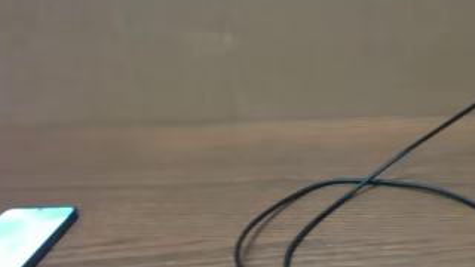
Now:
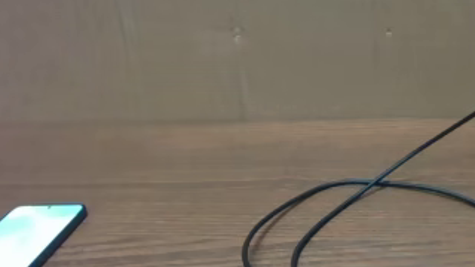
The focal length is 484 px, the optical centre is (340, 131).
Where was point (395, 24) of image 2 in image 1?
[386, 23]
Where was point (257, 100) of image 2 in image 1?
[249, 100]
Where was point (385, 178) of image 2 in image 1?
[377, 177]
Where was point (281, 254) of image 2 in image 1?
[273, 254]
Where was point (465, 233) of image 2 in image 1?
[457, 231]
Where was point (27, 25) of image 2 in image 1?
[16, 27]
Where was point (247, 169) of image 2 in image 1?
[239, 170]
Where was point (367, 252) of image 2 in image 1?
[359, 251]
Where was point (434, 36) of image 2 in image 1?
[425, 34]
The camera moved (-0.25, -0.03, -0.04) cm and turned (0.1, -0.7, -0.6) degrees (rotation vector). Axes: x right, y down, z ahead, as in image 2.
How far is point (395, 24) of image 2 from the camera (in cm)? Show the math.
In image 1: (386, 23)
Lens distortion: small
Without the rotation = (386, 23) rotated by (-0.1, 0.7, 0.6) degrees = (393, 24)
Parallax in x = 393 - 395 = -2 px, too small to triangulate
Depth by eye ~ 59.1 cm
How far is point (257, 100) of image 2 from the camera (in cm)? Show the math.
In image 1: (249, 100)
Lens distortion: small
Without the rotation = (249, 100) rotated by (-0.1, 0.7, 0.6) degrees = (255, 100)
Parallax in x = 255 - 257 = -2 px, too small to triangulate
Depth by eye ~ 64.9 cm
